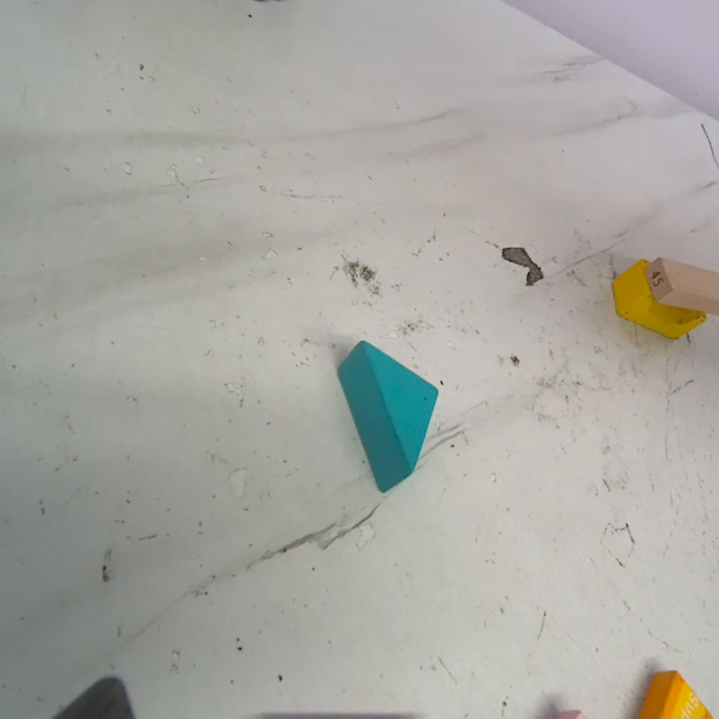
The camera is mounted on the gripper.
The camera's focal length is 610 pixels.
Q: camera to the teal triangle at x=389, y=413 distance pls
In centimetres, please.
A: 25.3
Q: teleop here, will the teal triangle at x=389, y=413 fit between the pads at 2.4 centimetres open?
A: no
